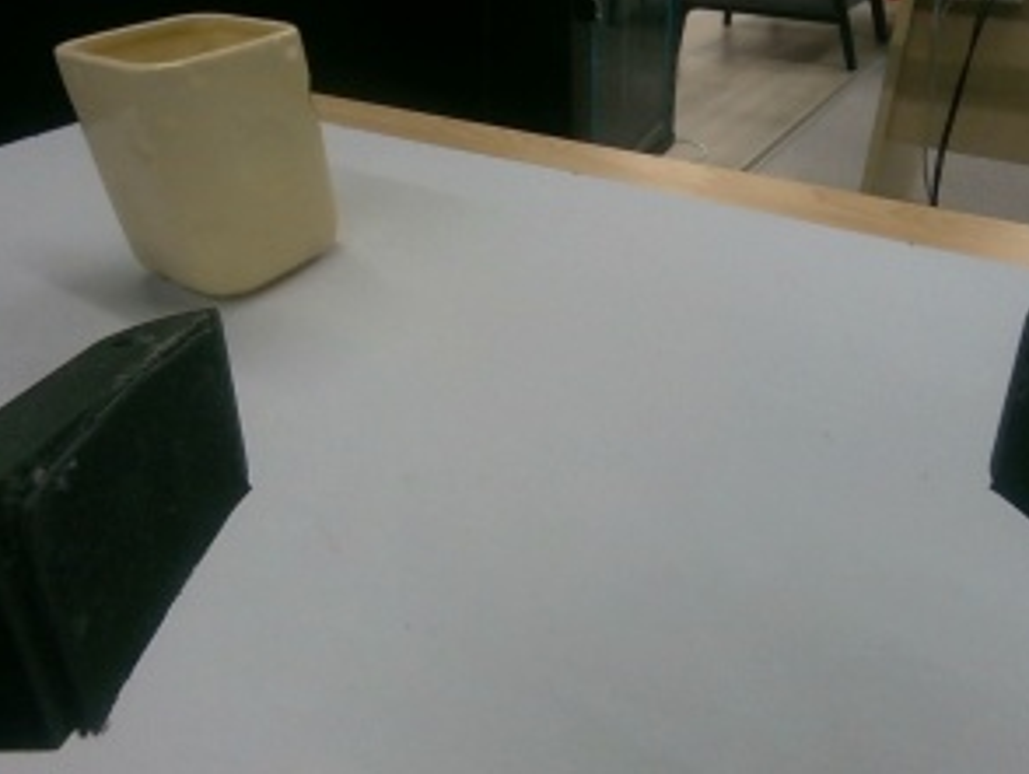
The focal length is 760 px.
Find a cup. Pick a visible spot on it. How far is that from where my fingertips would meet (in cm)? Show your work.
Where the fingertips would meet: pixel (622, 397), depth ≈ 11.2 cm
Cup: pixel (183, 82), depth ≈ 30.0 cm
Forward = object depth - fingertip depth = 30.0 - 11.2 = 18.8 cm
Right of the fingertips ≈ -15.9 cm
Down from the fingertips ≈ -11.4 cm
Distance = √(forward² + right² + down²) = √(18.8² + (-15.9)² + (-11.4)²) = 27.1 cm
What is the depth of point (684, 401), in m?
0.293
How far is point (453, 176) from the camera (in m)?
0.484
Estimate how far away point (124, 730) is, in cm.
19.2
